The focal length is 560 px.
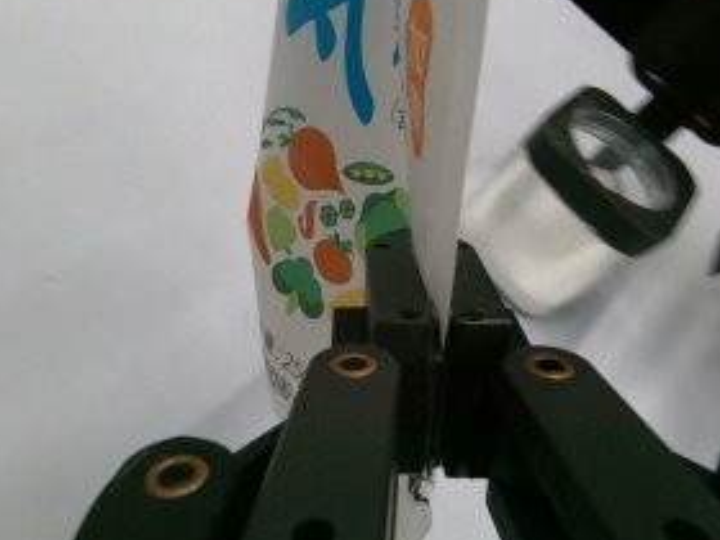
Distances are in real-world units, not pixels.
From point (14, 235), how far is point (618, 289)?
308 mm

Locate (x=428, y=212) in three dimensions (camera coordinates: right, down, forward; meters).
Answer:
(0.011, -0.009, 0.091)

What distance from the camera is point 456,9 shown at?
73 mm

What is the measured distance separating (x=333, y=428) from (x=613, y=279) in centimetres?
31.0

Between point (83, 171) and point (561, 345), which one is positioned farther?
point (561, 345)

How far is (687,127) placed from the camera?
26.9 cm

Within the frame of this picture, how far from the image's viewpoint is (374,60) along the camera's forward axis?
11.3cm

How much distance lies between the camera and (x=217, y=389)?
204mm

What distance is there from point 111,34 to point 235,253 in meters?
0.134

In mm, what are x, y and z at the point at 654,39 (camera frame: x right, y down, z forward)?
(140, -110, 264)

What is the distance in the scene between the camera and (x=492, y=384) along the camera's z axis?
8.1 cm

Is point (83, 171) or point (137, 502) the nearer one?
point (137, 502)

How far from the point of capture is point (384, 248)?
11.3 centimetres

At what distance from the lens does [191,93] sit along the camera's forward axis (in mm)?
274

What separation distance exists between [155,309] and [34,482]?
0.069 m

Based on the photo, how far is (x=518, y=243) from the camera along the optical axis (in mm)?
263

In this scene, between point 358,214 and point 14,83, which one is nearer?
point 358,214

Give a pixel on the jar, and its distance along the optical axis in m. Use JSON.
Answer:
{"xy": [587, 204], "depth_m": 0.229}
